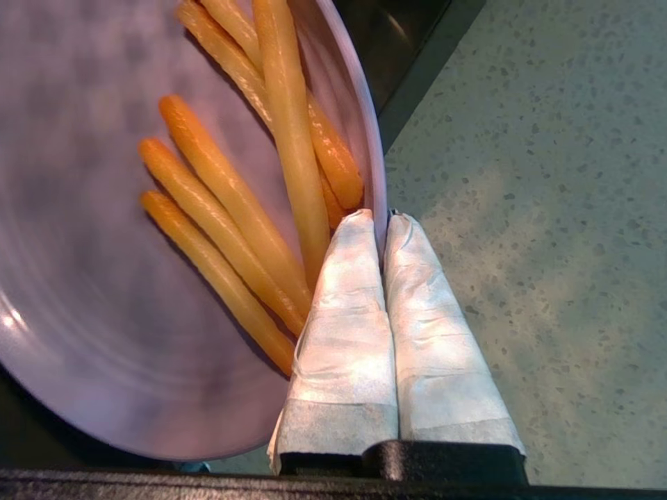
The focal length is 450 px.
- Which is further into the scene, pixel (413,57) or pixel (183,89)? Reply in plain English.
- Between pixel (413,57) and pixel (183,89), the one lying at greater depth is pixel (183,89).
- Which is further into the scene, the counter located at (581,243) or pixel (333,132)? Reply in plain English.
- Between the counter located at (581,243) and pixel (333,132), the one lying at greater depth is the counter located at (581,243).
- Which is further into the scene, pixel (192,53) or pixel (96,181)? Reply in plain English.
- Between pixel (192,53) and pixel (96,181), the one lying at greater depth is pixel (96,181).
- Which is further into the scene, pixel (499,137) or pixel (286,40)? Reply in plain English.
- Between pixel (499,137) and pixel (286,40), the one lying at greater depth is pixel (499,137).
